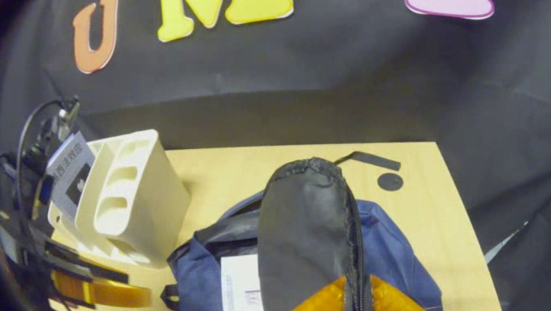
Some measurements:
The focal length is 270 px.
Input: camera to the bookshelf @ (x=134, y=194) longer than camera to pixel (x=253, y=89)? True or false?
Output: false
Input: Along the viewing direction, how far away is pixel (x=311, y=266)? Roughly is fine.
Output: around 6 in
Input: Does pixel (x=458, y=74) fall at a range of less than 9 in from the camera? True or false?
Output: false
